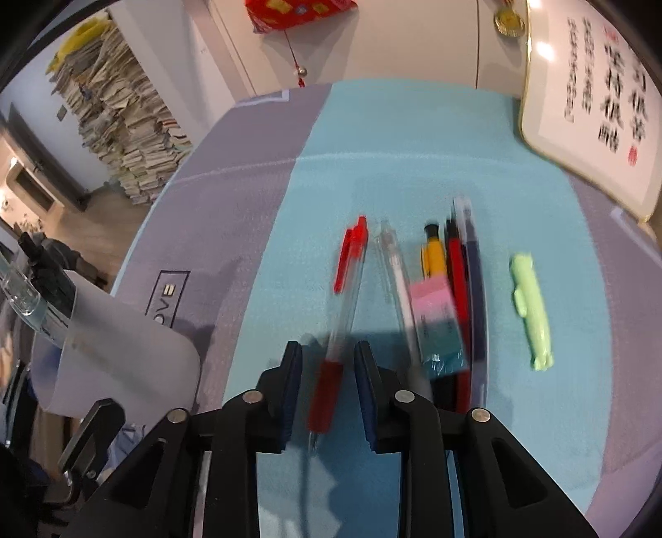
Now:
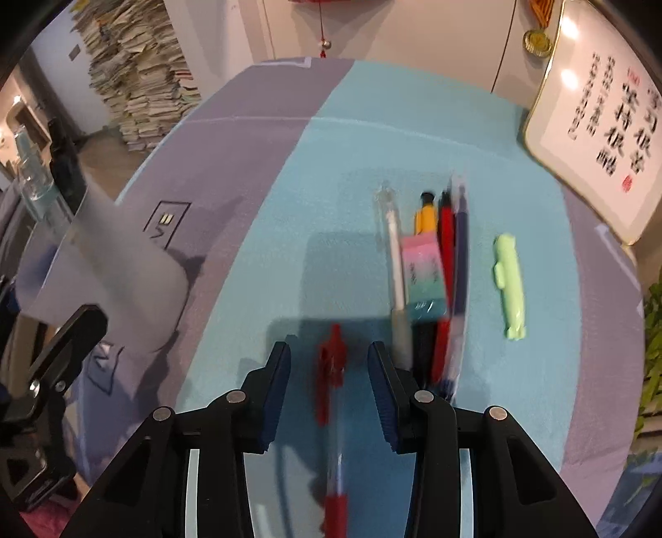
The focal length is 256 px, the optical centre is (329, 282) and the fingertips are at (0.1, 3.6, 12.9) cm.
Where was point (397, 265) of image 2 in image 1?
[408, 318]
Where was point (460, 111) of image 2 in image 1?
[449, 119]
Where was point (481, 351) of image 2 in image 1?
[508, 392]
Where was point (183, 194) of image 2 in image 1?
[182, 262]
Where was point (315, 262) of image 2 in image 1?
[322, 322]
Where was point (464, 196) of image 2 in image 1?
[470, 220]
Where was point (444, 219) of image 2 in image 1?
[453, 254]
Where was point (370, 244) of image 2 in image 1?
[377, 296]
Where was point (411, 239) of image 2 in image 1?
[420, 286]
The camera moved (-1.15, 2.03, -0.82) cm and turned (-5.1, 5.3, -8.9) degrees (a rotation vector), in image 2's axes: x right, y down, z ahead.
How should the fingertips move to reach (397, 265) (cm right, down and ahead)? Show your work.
Same point in image 1: (408, 318)
Lens distortion: small
Corrected for the turn = (408, 318) rotated by (5.1, -5.3, 8.9) degrees = (378, 304)
Shift in y = 304 - 265 = 39 px
Pixels from centre = 304 - 282 = 22 px
Depth = (focal length * move down - pixels from centre * move ahead) / shift = (256 * 2.03 - 22 * (-0.82)) / 39 = (519.68 - (-18.04)) / 39 = 537.72 / 39 = 13.8 cm
Right of the camera: about 3.8 cm
Down from the camera: about -1.0 cm
Offset = (right, down, depth) - fingertips = (3.8, -1.0, 13.8) - (0.1, 3.6, 12.9) = (3.7, -4.6, 0.9) cm
Between the fingers? no
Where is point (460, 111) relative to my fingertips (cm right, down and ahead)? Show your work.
Same point in image 1: (449, 119)
Lens distortion: too large to triangulate
Depth: about 20.1 cm
Right of the camera: about 13.9 cm
Down from the camera: about -18.2 cm
Offset = (right, down, depth) - fingertips = (13.9, -18.2, 20.1) - (0.1, 3.6, 12.9) = (13.8, -21.8, 7.2) cm
Between the fingers? no
